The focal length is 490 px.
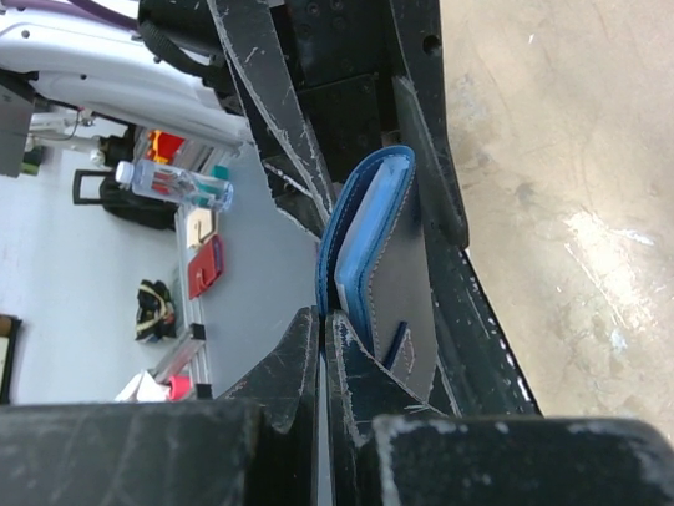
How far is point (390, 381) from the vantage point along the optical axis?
0.087 metres

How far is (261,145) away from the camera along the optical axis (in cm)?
22.1

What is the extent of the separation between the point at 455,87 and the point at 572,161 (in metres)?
0.152

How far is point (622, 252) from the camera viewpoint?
0.326m

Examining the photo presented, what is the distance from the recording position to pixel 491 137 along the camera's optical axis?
0.427 meters

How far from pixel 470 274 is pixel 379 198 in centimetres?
28.4

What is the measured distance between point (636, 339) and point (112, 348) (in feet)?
8.534

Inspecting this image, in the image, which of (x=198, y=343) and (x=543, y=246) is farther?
(x=198, y=343)

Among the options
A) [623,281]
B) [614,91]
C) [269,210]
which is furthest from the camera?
[269,210]

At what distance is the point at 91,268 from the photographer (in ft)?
8.781

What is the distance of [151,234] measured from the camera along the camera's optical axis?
2.997 metres

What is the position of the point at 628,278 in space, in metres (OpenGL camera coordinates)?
(0.190, -0.017, -0.321)

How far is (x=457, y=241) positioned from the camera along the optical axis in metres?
0.188

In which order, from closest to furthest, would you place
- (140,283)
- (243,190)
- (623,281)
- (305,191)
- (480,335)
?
(305,191) < (623,281) < (480,335) < (243,190) < (140,283)

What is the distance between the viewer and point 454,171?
18.8cm

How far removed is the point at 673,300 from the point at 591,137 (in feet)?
0.420

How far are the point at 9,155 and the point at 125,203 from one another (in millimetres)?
1332

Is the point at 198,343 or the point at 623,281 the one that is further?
the point at 198,343

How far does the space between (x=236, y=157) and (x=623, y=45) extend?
2.053 ft

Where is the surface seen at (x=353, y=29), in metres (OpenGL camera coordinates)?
(0.007, 0.094, -0.206)

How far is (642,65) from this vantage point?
1.098ft

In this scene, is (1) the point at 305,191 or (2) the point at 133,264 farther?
(2) the point at 133,264

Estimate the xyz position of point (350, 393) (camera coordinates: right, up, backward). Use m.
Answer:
(0.002, -0.023, -0.080)
